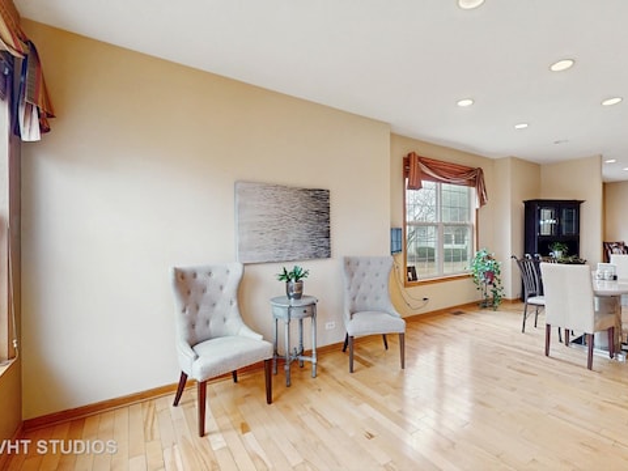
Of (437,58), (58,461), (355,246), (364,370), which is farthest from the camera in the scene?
(355,246)

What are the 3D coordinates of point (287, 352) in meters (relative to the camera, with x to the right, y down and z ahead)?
(-0.22, 1.03, 2.98)

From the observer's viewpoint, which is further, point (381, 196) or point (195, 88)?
point (381, 196)

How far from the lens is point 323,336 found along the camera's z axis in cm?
345

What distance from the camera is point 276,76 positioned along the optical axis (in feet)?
9.47

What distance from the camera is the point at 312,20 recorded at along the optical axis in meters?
2.11

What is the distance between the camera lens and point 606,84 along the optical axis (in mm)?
2670

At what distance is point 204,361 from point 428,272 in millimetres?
3611

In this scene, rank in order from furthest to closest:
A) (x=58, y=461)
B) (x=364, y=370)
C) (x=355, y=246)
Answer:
(x=355, y=246) > (x=364, y=370) > (x=58, y=461)

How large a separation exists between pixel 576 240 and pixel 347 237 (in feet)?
14.9

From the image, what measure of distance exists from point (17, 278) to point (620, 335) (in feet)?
16.8

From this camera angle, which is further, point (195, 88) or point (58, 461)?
point (195, 88)

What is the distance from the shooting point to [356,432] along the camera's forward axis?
208 centimetres

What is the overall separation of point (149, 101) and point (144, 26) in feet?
1.70

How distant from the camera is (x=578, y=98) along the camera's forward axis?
3.01m

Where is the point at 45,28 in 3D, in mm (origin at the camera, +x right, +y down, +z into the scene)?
(-1727, -1351, 2375)

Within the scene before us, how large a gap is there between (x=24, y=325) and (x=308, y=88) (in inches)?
107

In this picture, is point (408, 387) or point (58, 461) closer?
point (58, 461)

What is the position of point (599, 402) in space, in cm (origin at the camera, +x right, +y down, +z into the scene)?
(209, 122, 221)

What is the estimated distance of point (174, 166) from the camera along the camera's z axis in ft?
9.00

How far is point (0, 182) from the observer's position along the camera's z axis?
2087 mm

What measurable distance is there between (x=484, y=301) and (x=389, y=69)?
413 cm

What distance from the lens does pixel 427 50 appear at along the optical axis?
2345mm
